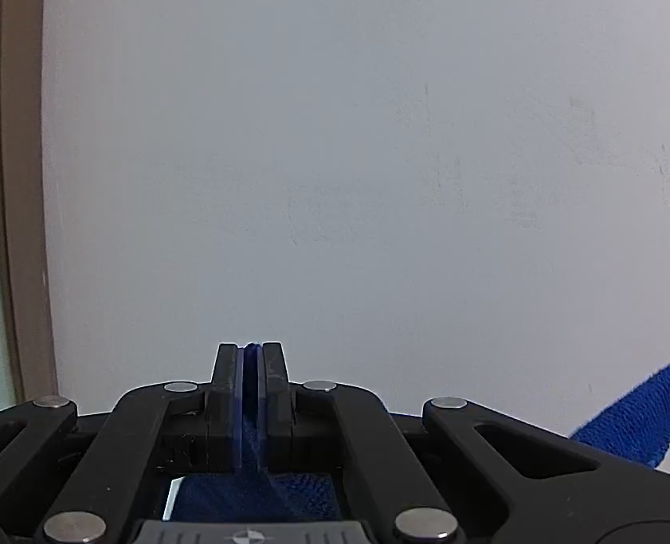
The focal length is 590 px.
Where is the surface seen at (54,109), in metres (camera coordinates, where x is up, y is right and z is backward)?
(0.109, -0.188, -0.362)

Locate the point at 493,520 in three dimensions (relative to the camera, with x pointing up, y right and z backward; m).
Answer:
(-0.031, 0.021, -0.069)

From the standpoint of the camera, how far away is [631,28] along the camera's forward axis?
38.3cm

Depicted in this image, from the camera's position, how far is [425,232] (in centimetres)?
42.2

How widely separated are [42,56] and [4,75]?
6.6 centimetres

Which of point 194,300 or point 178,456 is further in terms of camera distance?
point 194,300

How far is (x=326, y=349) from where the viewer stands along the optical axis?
447 mm

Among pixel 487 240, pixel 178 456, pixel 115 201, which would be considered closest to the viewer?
pixel 178 456

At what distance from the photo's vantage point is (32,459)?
2.97 inches

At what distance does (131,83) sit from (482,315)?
306 mm

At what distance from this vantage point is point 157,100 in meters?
0.37

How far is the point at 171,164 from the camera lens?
15.18 inches

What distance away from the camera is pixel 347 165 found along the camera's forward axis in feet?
1.31

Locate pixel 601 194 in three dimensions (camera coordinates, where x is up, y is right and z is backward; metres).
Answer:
(0.055, 0.208, -0.427)

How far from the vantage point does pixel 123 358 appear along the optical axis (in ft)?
1.43

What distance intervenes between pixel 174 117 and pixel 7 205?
12.4 cm

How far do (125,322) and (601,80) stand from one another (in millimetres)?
397

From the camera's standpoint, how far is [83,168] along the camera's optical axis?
14.93 inches

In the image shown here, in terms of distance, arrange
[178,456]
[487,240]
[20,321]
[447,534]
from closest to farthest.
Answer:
[447,534], [178,456], [20,321], [487,240]

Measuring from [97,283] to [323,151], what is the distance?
0.618 feet

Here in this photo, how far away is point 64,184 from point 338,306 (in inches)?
8.43
